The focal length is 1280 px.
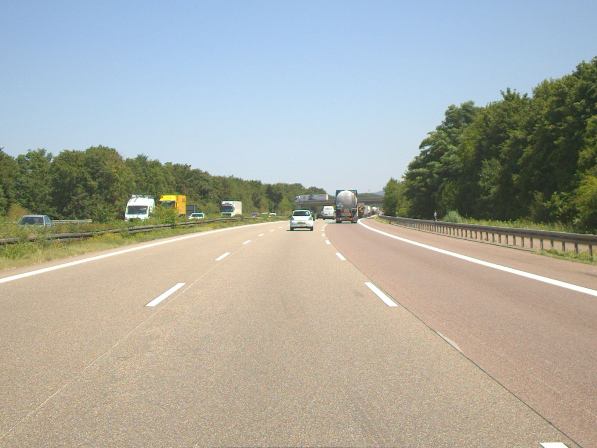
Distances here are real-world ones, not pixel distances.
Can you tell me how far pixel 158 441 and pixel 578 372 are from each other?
16.8ft

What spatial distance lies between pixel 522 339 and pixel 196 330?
403 cm

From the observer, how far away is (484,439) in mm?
8491

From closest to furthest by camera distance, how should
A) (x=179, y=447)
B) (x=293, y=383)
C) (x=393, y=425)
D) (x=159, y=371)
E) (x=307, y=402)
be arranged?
(x=179, y=447), (x=393, y=425), (x=307, y=402), (x=293, y=383), (x=159, y=371)

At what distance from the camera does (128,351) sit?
44.6 feet

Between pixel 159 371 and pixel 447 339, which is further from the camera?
pixel 447 339

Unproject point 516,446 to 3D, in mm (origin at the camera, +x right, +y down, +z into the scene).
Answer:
(1409, 1426, 8267)

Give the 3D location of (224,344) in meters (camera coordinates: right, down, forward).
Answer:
(-0.83, 1.34, 14.33)

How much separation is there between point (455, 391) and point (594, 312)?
8.84m

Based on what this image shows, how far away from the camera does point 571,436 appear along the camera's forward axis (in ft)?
28.2

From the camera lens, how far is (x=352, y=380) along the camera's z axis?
1143cm

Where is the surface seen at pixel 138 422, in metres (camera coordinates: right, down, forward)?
(-1.16, 1.42, 9.22)

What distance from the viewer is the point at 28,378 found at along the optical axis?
11514 millimetres

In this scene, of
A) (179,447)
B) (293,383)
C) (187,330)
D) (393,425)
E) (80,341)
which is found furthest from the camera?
(187,330)

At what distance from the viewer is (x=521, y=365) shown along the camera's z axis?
12.5m

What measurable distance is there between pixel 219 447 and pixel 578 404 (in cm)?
332

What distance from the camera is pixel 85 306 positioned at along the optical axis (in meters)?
19.4

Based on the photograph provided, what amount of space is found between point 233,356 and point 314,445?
16.5 feet

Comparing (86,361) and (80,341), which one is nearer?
(86,361)

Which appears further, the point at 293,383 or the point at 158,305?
the point at 158,305

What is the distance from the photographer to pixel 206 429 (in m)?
8.72

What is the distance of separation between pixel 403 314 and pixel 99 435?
10.0 m

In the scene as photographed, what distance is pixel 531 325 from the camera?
659 inches
